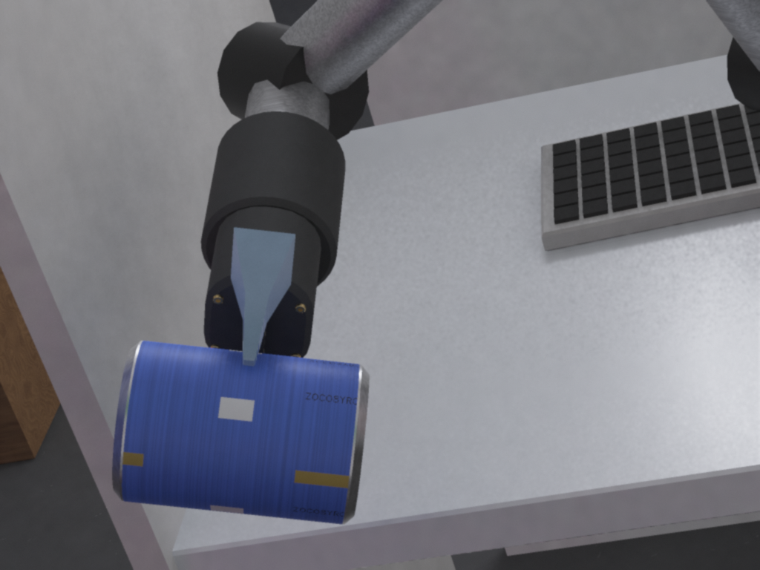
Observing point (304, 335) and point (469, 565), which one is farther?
point (469, 565)

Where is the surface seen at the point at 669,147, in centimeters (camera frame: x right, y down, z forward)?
(19.4, -9.2, 120.6)

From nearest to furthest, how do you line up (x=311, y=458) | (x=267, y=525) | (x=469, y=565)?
1. (x=311, y=458)
2. (x=267, y=525)
3. (x=469, y=565)

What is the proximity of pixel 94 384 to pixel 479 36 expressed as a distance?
829mm

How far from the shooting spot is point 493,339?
3.586 feet

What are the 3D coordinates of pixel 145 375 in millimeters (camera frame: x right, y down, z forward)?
(-104, 40, 801)

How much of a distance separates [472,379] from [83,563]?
125.1 centimetres

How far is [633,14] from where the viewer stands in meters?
1.646

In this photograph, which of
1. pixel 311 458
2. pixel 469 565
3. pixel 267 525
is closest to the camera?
pixel 311 458

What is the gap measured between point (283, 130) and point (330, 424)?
0.204 metres

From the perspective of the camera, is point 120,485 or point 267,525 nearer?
point 120,485

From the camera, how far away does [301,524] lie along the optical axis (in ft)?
3.230

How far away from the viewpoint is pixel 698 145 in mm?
1198

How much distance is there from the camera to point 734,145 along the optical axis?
118.4 cm

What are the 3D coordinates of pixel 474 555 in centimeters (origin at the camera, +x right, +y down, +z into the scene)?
(10.5, 30.1, 201.0)

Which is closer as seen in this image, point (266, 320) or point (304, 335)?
point (266, 320)

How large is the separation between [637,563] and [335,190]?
1085 millimetres

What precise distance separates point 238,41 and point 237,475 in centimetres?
32.2

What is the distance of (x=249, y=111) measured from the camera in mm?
990

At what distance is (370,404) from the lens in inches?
42.06

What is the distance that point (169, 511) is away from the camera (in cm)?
100.3

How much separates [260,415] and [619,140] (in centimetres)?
51.4

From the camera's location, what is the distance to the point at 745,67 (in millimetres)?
1002
